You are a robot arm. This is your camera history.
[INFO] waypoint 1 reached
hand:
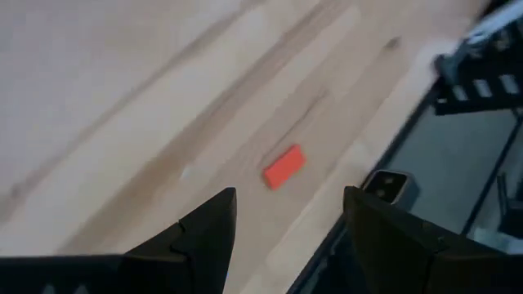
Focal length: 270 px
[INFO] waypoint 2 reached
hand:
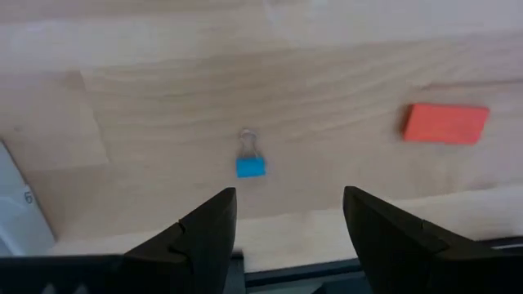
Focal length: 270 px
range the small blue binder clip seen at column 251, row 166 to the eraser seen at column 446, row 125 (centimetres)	10.6
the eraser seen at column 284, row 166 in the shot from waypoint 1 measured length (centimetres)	4.8
